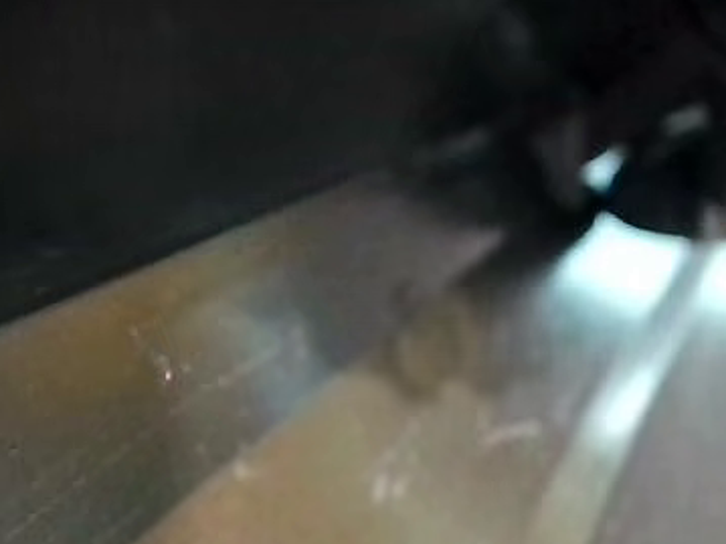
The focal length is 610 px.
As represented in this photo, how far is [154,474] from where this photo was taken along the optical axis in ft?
0.195

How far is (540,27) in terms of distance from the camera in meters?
0.082

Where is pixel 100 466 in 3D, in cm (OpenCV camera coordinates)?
(-2.4, 1.8, 5.6)

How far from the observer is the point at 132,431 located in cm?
5.9

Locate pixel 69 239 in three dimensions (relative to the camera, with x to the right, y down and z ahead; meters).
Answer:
(-0.029, -0.003, 0.060)

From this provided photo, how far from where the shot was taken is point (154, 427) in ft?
0.200

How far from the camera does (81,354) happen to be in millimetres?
59

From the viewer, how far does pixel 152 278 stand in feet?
0.218

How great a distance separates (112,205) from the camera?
62 mm

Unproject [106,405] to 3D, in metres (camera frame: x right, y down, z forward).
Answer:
(-0.025, 0.013, 0.059)

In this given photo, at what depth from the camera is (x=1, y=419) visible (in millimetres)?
53

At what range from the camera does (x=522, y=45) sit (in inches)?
3.36
